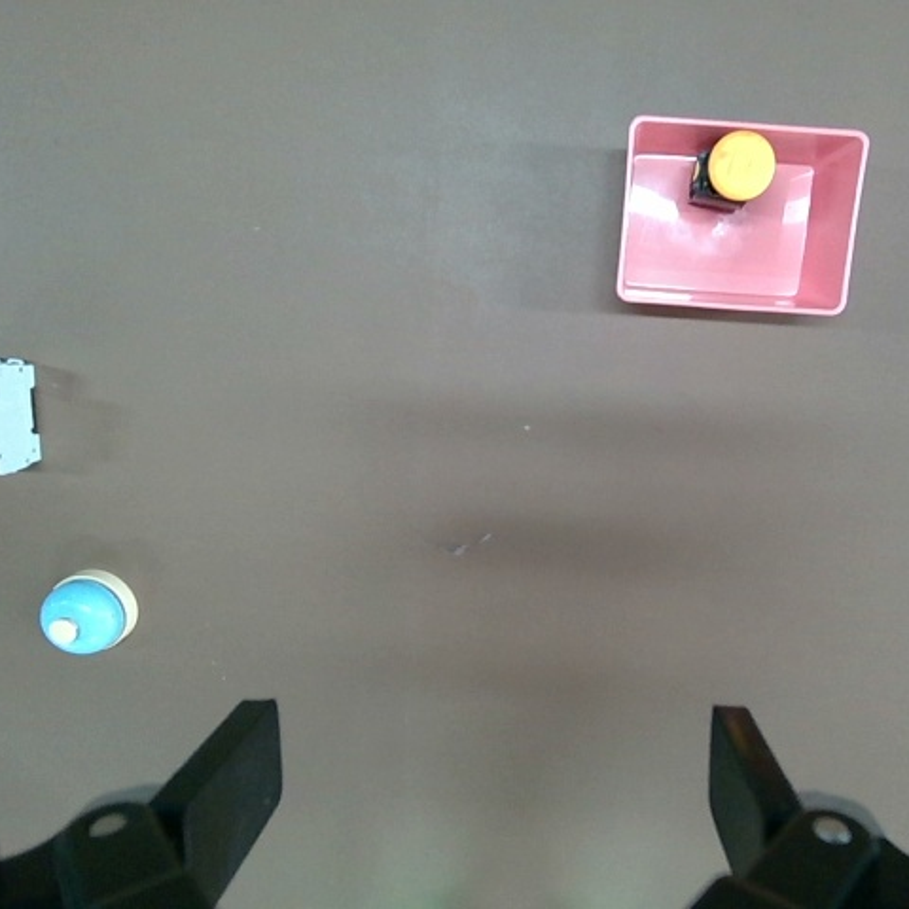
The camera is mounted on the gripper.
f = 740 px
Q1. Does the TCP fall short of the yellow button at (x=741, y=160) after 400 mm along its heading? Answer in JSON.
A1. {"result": false}

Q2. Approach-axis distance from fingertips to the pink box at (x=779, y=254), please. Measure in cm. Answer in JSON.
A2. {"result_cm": 37.6}

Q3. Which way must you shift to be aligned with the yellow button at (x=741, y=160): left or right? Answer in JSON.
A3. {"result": "right"}

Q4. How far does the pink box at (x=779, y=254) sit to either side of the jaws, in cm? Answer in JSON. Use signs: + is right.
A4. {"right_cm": 17.7}

